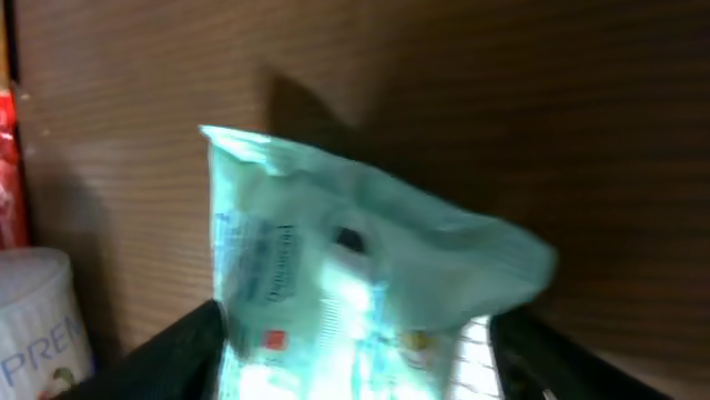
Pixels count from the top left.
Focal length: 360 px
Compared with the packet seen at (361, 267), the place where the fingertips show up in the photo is lower.
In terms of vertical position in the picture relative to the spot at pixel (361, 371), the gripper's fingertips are further up.
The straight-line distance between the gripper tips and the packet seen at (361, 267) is 1 inch.
